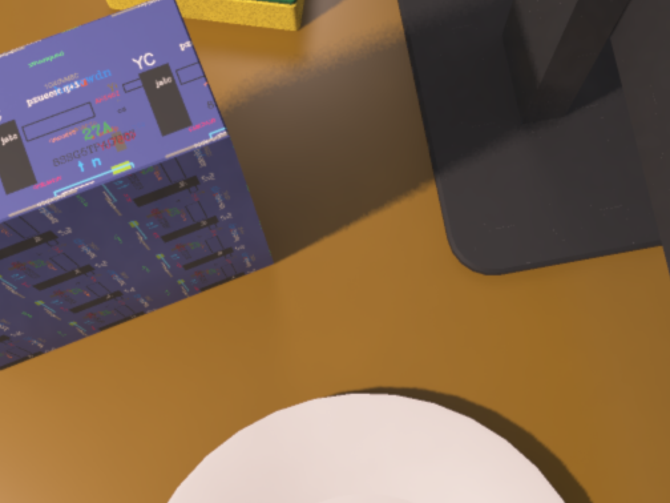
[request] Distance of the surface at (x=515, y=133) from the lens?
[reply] 59.2cm
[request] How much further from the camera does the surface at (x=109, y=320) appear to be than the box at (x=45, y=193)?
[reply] 18.7cm
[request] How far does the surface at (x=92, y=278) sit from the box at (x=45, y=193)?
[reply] 11.0cm
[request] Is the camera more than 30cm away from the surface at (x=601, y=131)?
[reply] yes
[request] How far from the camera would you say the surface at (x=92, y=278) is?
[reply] 48.0cm
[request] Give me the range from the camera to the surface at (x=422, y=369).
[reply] 57.2cm
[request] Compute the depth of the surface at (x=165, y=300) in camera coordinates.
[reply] 56.9cm
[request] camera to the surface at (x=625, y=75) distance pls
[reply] 48.0cm
